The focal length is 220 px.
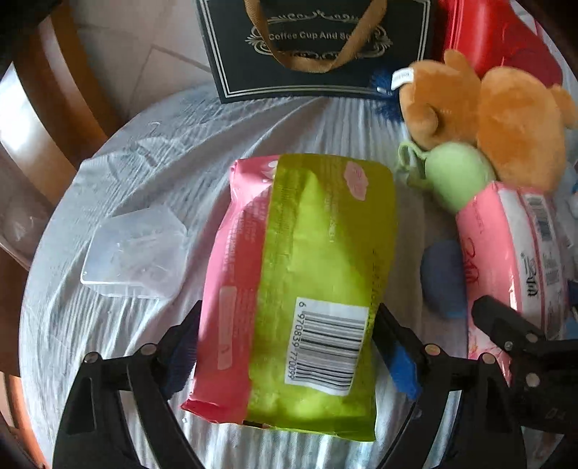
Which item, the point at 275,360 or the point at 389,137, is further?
the point at 389,137

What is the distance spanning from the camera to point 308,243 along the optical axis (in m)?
0.081

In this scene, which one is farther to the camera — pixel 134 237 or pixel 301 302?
pixel 134 237

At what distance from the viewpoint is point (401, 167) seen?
0.161 m

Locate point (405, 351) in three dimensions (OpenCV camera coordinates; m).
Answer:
(0.044, 0.041, 0.069)

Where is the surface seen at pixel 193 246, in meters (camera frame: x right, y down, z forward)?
(-0.065, 0.002, 0.142)

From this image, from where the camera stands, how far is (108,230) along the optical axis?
156 mm

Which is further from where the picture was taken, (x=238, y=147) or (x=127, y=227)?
(x=238, y=147)

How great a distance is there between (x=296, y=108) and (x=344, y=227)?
19.4 centimetres

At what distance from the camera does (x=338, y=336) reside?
0.072m

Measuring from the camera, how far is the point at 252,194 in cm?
9.0

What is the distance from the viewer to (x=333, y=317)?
7.4 centimetres

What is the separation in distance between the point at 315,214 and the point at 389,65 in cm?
23.6

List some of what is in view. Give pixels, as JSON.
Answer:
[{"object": "wooden chair", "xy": [54, 108]}, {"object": "clear plastic box", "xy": [134, 253]}, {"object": "dark gift bag", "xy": [318, 47]}]

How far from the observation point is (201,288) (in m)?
0.128

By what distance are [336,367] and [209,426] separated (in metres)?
0.087

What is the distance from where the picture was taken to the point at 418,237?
129 mm

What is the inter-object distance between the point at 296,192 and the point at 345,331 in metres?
0.055
